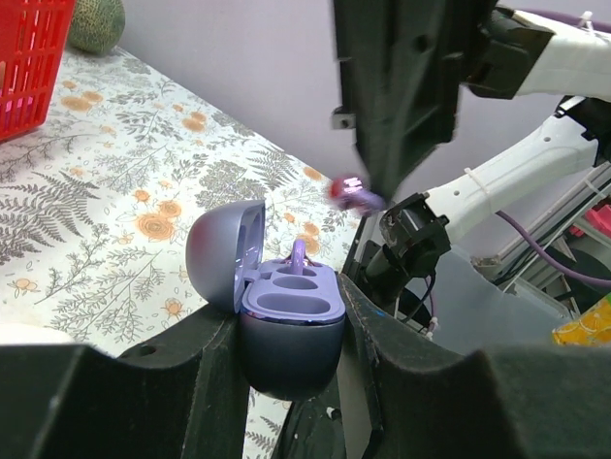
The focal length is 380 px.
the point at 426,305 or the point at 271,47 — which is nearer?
the point at 426,305

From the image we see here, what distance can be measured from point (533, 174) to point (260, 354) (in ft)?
1.541

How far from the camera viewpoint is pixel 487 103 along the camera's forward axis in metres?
0.676

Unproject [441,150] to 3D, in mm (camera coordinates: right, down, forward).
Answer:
(262, -151, 737)

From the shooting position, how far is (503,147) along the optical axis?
70.4 centimetres

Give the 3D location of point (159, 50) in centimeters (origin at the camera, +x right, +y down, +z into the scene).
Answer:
(-30.4, -37.1, 78.4)

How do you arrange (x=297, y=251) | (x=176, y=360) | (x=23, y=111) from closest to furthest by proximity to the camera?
(x=176, y=360) → (x=297, y=251) → (x=23, y=111)

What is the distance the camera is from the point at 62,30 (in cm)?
41.5

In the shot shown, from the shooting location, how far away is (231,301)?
0.093m

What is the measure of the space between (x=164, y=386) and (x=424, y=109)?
0.206 m

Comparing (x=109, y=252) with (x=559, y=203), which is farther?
(x=559, y=203)

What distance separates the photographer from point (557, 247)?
97.1cm

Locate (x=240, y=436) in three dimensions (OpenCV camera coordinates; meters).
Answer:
(-0.019, 0.060, 0.109)

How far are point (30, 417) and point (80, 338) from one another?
34.9cm

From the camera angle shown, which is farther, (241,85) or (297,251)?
(241,85)

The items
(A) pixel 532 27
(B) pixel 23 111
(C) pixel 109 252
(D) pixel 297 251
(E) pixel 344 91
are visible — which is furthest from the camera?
(B) pixel 23 111

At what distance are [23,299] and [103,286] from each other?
0.214ft

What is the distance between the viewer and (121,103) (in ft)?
2.037

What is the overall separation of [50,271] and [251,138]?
0.464m

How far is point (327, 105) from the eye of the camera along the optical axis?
74.7cm

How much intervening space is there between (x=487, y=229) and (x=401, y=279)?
35.0 cm

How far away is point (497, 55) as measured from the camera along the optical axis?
27.8 centimetres

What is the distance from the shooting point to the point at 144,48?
79.0cm
